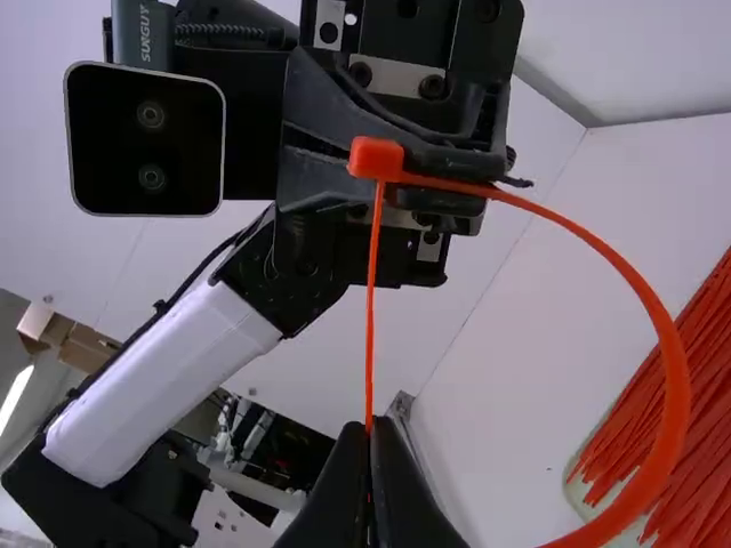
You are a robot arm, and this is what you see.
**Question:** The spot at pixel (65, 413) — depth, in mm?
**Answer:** 296 mm.

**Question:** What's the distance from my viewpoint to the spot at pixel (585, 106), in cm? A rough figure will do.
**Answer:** 81 cm.

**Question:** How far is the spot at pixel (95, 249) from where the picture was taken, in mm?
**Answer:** 771 mm.

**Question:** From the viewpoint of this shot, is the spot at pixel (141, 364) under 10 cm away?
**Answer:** Nope.

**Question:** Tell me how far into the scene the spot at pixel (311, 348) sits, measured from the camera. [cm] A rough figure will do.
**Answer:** 86 cm.

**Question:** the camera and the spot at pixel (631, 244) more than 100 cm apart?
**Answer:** Nope.

